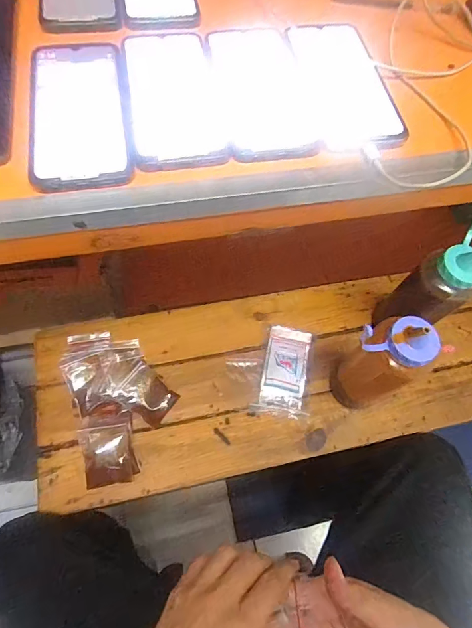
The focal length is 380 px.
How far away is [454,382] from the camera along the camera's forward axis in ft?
2.159

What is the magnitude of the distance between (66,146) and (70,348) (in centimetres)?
38.6

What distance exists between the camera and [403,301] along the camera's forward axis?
62.8cm

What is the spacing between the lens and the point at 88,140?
12.52 inches

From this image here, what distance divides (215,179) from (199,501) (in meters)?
0.870

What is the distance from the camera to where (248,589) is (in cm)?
30.2

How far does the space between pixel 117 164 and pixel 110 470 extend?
0.444 metres

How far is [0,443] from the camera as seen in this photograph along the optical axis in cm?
77.2

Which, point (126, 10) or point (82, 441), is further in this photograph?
point (82, 441)

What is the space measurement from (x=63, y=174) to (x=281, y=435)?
0.479 m

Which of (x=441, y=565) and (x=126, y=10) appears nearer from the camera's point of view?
(x=126, y=10)

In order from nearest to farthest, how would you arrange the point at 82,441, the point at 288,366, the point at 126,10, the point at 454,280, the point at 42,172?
the point at 42,172 → the point at 126,10 → the point at 454,280 → the point at 82,441 → the point at 288,366

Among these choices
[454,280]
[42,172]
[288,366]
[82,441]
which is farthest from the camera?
[288,366]

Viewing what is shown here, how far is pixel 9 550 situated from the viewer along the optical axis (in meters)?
0.490

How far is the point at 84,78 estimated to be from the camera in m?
0.349

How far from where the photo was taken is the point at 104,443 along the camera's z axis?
0.569m

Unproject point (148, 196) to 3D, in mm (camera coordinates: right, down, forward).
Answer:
(-73, -99, 322)

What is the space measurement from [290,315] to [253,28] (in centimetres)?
42.8

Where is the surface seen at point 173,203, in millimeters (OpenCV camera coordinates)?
(-54, -96, 333)

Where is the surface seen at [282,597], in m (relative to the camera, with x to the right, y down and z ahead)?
(0.038, 0.232, 0.314)

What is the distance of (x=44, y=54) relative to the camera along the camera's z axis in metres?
0.356

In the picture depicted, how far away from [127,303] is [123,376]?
0.272m

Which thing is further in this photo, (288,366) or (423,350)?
(288,366)
